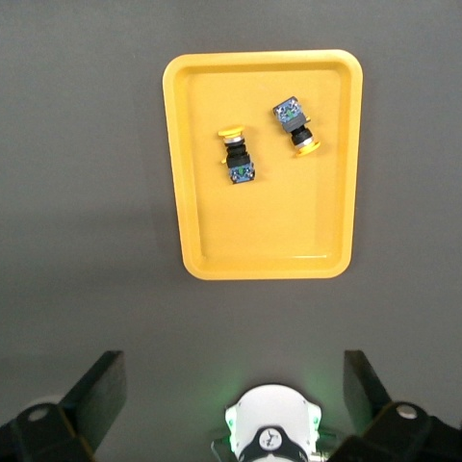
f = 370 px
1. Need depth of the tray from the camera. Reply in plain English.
Along the camera's viewing axis, the tray is 60.7 centimeters out.
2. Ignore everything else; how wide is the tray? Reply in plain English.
The true width of the tray is 26.8 centimeters.
